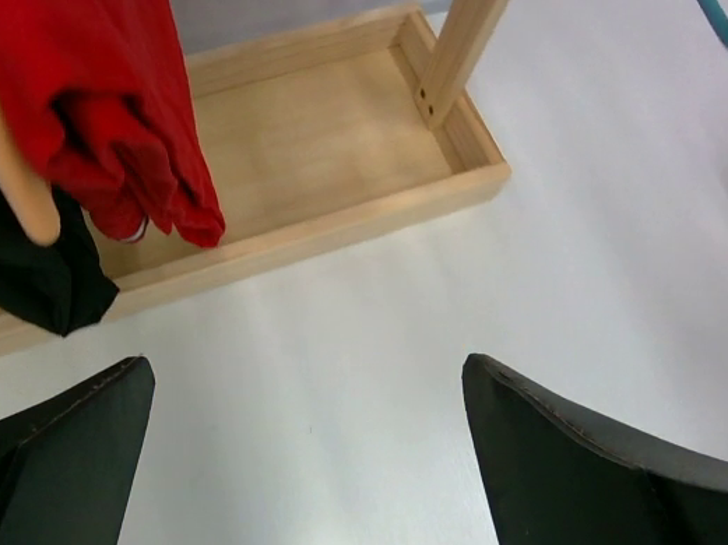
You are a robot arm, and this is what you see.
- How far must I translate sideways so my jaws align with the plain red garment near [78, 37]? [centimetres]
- 5.8 cm left, approximately.
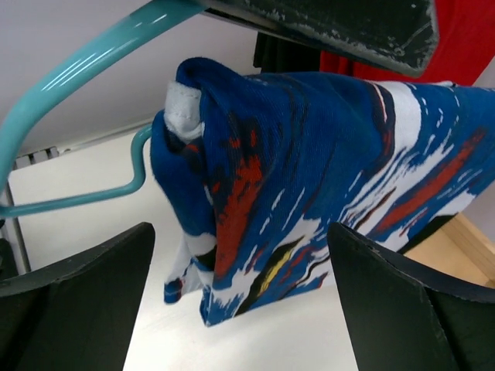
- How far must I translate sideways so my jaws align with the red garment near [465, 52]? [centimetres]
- 24.6 cm right, approximately.
